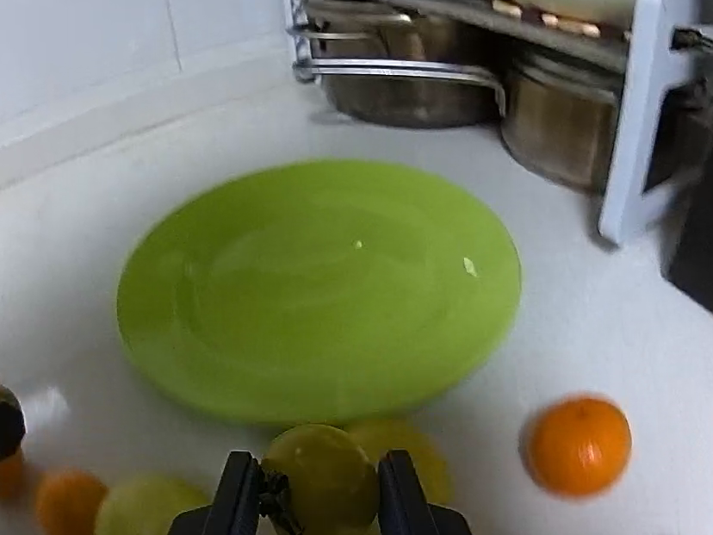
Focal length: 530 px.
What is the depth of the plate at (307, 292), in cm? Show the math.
Real size ~ 21.4 cm
Opposite edges: (117, 298), (520, 285)
Apparent size = sqrt((520 - 117)**2 + (298 - 285)**2) = 403 px
Depth = focal length * real size / apparent size = 530 * 21.4 / 403 = 28.1 cm
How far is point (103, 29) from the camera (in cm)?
43.2
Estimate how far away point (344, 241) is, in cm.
31.9
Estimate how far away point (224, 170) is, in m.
0.42
